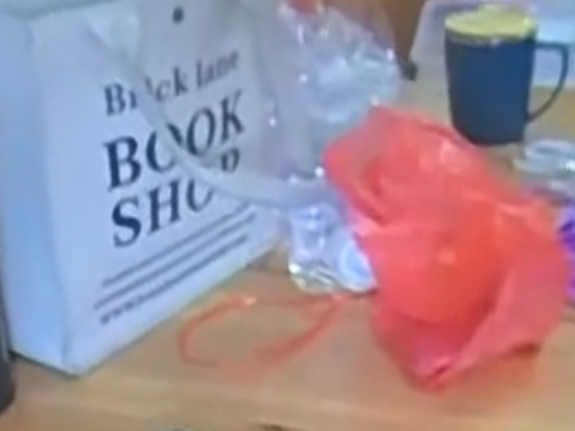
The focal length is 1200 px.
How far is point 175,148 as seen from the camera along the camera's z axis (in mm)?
765

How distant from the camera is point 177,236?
31.88 inches

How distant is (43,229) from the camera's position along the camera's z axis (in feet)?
2.437

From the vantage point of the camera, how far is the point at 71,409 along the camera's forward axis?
0.718m

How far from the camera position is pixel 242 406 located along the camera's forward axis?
0.702 m

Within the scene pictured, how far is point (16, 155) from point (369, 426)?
26.7 centimetres

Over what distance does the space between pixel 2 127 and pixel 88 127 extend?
0.170 ft

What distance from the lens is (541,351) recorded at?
742mm

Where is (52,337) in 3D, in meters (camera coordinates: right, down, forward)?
(-0.152, 0.079, 0.772)

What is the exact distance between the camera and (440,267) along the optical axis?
0.801m

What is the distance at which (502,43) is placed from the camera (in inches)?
42.69

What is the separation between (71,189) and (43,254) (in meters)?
0.047

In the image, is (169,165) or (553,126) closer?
(169,165)

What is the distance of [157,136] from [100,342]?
14.4cm

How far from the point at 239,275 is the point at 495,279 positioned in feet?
0.648

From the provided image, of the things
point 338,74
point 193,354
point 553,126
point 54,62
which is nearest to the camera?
point 54,62

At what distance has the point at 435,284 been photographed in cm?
81.8

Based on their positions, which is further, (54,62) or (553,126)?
(553,126)

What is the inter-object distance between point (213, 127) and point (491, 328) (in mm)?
234

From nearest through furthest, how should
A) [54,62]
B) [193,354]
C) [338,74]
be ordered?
1. [54,62]
2. [193,354]
3. [338,74]

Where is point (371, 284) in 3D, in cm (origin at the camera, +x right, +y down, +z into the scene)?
(5.8, 4.7, 82.2)

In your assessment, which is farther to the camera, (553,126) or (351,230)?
(553,126)

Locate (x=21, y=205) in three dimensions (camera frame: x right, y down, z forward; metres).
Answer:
(-0.165, -0.006, 0.740)
